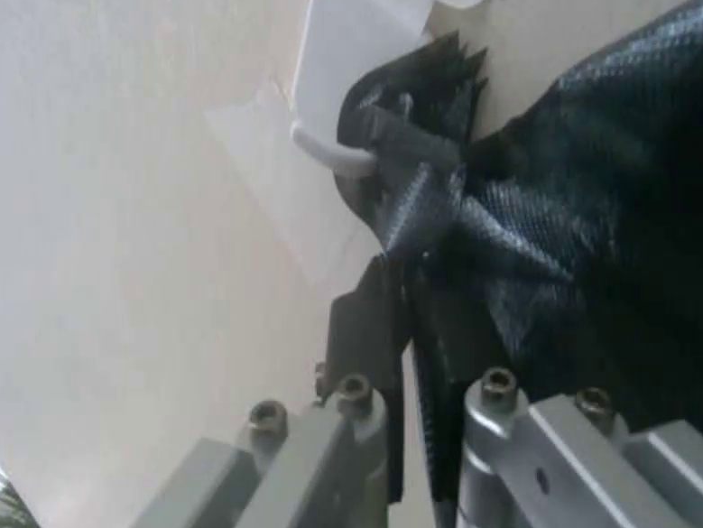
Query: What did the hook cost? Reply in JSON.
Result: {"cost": null, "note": "can't tell from the photo"}
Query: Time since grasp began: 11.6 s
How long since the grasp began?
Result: It has been 11.6 s since the grasp began.
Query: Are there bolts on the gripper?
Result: Yes, there are.
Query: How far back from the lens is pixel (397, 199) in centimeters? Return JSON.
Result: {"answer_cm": 13}
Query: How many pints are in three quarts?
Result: There are six pints in three quarts.
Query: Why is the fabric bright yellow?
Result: The fabric isn't yellow; it's black.
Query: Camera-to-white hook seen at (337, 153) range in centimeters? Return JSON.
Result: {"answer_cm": 12}
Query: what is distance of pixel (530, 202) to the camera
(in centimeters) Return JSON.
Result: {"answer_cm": 12}
